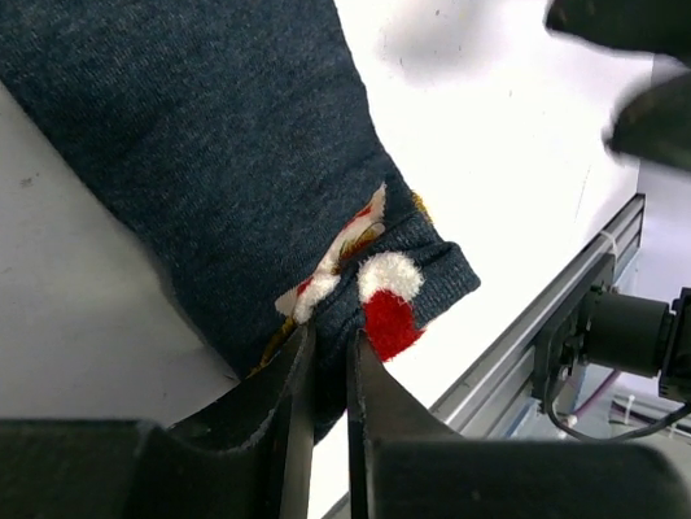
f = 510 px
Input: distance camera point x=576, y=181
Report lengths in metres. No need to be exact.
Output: 0.38
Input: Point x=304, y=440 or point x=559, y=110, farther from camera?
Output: point x=559, y=110
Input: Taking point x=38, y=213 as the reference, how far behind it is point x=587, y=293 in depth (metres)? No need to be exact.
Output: 0.31
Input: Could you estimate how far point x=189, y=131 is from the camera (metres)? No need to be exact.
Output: 0.11
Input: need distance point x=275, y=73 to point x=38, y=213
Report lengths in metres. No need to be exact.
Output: 0.06
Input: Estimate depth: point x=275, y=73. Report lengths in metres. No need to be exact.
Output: 0.13
